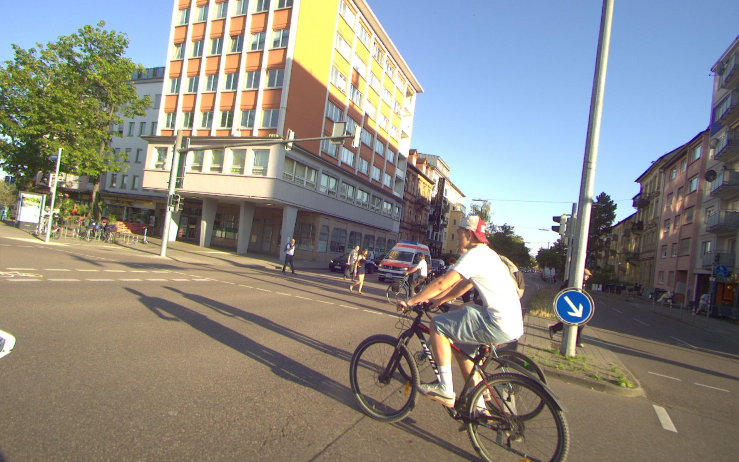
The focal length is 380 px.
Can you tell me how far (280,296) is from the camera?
10.2m

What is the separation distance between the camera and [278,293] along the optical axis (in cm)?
1079

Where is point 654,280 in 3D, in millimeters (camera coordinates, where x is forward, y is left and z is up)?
(45138, -33727, -4507)

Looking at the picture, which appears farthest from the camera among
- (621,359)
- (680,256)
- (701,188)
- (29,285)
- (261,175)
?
(680,256)

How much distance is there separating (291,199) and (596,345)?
22319mm

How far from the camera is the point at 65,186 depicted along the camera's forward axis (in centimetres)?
4732

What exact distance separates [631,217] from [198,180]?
210 ft

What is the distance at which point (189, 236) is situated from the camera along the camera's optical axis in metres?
40.6

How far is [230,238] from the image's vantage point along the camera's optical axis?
36.3 meters

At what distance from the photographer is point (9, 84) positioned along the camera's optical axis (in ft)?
94.0

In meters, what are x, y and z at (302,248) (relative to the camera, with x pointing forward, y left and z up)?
(33.08, 5.95, -0.62)

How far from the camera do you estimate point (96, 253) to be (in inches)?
649

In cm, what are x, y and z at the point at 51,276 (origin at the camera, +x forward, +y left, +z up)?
(852, 717, -76)

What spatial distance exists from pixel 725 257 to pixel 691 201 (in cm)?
1112

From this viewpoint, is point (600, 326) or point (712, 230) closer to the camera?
point (600, 326)

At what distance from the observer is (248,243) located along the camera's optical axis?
3054 centimetres

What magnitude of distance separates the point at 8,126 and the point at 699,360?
145 ft

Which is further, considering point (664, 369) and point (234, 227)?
point (234, 227)

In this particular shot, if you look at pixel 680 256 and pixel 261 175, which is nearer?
pixel 261 175

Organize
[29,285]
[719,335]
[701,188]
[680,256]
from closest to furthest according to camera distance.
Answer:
[29,285] → [719,335] → [701,188] → [680,256]

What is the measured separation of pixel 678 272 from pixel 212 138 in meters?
43.9

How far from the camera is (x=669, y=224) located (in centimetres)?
4195

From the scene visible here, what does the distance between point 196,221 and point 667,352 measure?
38.1m
